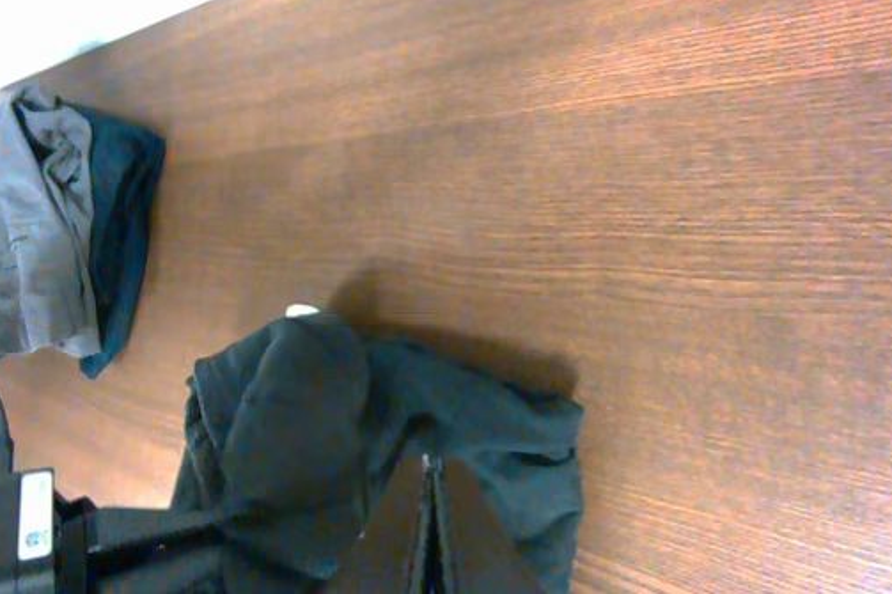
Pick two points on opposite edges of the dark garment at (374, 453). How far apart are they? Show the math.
True size ~ 20.4 cm
Opposite edges: (185, 453), (575, 453)
Size in the image = 575 - 185 = 390 px
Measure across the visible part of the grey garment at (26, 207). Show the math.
True size ~ 24.3 cm
Opposite edges: (21, 91), (34, 350)
Size in the image = sqrt((34 - 21)**2 + (350 - 91)**2) = 259 px
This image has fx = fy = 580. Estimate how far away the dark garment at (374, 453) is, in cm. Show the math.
Distance = focal length * true size / size in the image = 580 * 20.4 / 390 = 30.3 cm
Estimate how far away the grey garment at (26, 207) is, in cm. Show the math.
Distance = focal length * true size / size in the image = 580 * 24.3 / 259 = 54.4 cm
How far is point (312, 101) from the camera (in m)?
0.444
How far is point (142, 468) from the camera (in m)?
0.580
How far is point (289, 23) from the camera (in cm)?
46.2
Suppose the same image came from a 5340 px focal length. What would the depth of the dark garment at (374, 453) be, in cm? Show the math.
Distance = focal length * true size / size in the image = 5340 * 20.4 / 390 = 279.3 cm
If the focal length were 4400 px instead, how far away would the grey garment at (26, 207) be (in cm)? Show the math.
Distance = focal length * true size / size in the image = 4400 * 24.3 / 259 = 412.8 cm
